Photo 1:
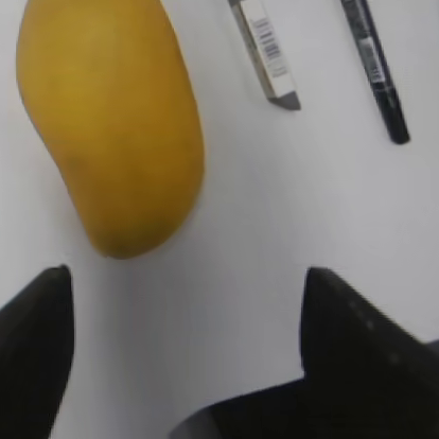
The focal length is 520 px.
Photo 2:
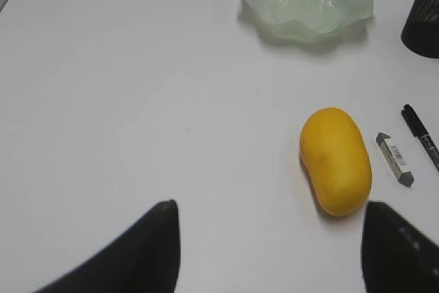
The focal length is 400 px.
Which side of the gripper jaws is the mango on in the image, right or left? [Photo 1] left
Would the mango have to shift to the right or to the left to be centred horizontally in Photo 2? left
